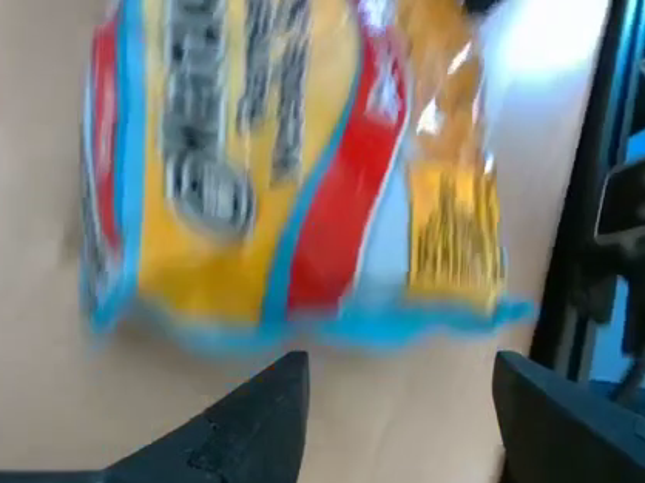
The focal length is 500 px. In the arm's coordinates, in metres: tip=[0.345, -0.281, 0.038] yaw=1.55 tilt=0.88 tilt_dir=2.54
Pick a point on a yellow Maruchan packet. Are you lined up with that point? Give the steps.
Yellow Maruchan packet: at (292, 209)
Going straight down, the gripper lands at: (308, 392)
Error right in the picture ≈ -0.025 m
Error up in the picture ≈ 0.034 m
Picture right, in the arm's axes = (cos(yaw), sin(yaw)) = (cos(1.55), sin(1.55)) = (0.021, 1.000)
Picture up, in the arm's axes = (-sin(yaw), cos(yaw)) = (-1.000, 0.021)
Move = error right × picture right + error up × picture up = -0.025 × (0.021, 1.000) + 0.034 × (-1.000, 0.021) = (-0.035, -0.024) m
Goal = tip + move = (0.345, -0.281) + (-0.035, -0.024) = (0.310, -0.305) m
Length of the move = √((-0.035)² + (-0.024)²) = 0.042 m
Lined up (within 0.02 m)? 0.042 ≥ 0.02, so no
